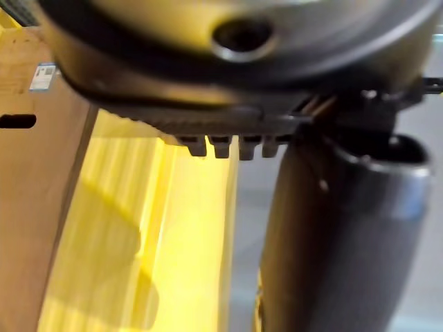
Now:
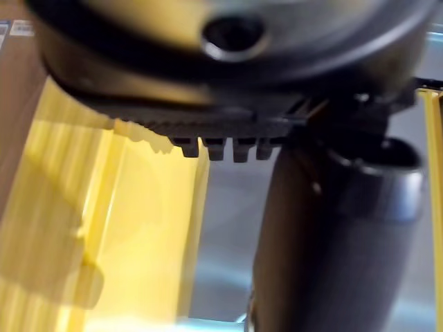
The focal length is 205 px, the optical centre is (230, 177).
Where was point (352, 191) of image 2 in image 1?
on the gripper
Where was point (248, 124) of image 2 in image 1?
on the gripper
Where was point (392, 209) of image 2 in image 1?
moved
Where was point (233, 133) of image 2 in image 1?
on the gripper
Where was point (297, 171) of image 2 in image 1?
on the gripper
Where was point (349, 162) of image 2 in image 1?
on the gripper
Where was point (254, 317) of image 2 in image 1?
on the gripper
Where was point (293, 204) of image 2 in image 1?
on the gripper
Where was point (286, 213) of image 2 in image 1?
on the gripper
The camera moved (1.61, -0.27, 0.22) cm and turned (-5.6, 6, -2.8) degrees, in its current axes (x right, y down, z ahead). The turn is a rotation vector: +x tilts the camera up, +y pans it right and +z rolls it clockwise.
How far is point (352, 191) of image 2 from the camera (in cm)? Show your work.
Match in image 1: it moves with the camera, so can't triangulate
Estimated depth ≈ 4.1 cm
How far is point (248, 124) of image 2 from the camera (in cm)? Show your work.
Match in image 1: it moves with the camera, so can't triangulate
Estimated depth ≈ 6.1 cm
